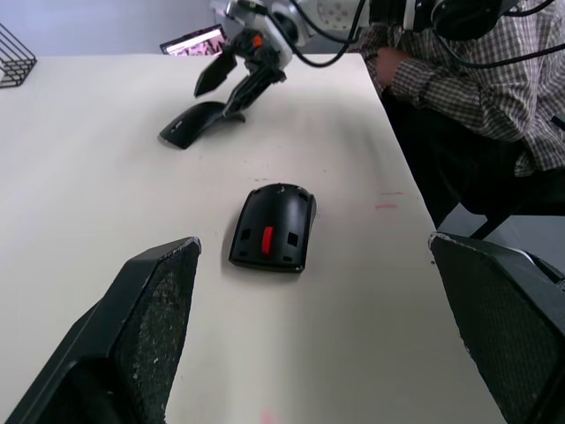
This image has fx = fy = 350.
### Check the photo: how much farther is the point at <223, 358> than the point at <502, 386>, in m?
0.141 meters

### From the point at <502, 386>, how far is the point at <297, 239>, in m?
0.192 meters

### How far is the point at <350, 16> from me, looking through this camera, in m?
0.367 meters

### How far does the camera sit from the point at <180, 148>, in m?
0.413 meters

